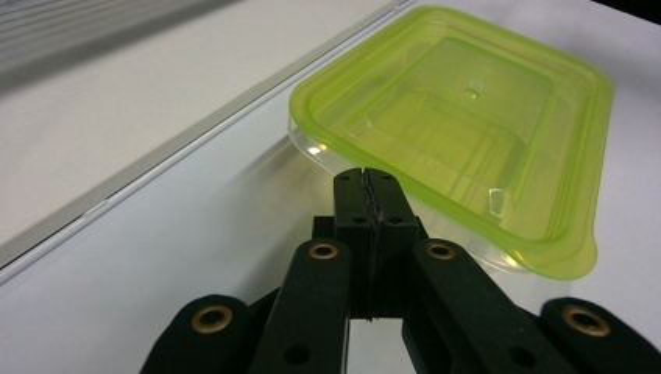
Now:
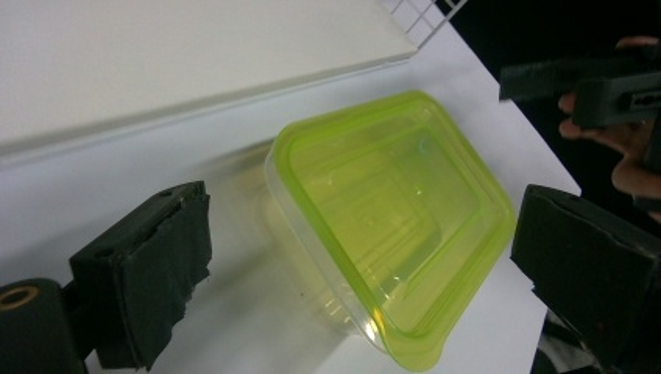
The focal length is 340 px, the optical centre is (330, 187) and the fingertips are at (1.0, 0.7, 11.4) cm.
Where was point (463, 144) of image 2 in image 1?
[497, 31]
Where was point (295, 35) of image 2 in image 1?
[295, 22]
